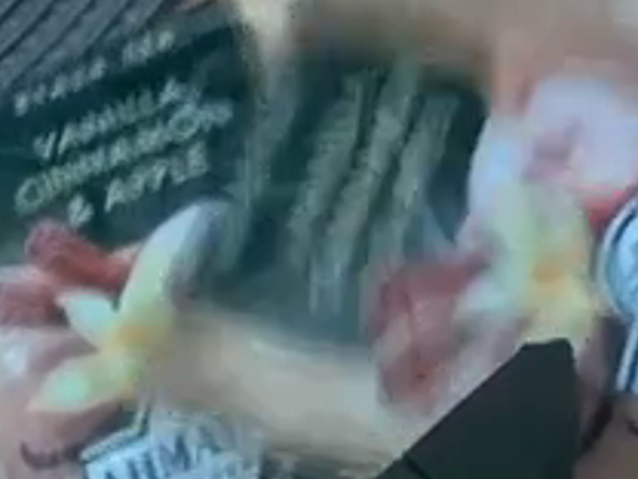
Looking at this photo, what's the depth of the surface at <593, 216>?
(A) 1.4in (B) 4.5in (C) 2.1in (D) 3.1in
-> (B)
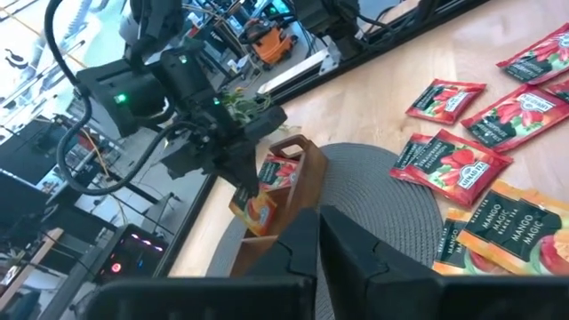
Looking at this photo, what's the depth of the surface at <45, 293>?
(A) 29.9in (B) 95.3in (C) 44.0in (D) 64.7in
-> (B)
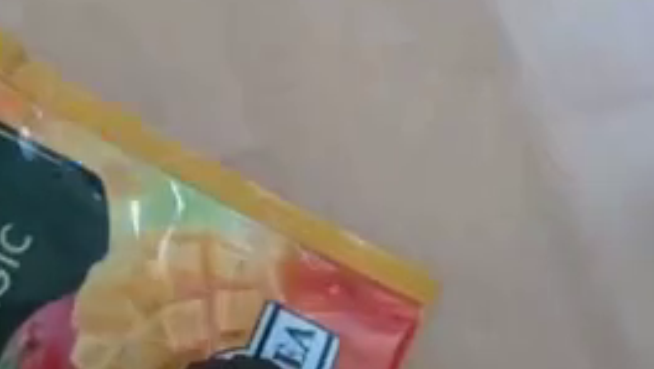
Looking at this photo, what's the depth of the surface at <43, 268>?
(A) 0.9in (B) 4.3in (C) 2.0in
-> (B)
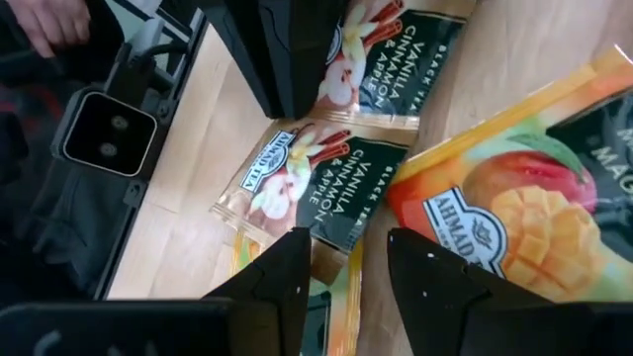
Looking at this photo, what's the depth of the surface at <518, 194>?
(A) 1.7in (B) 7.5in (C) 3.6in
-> (C)
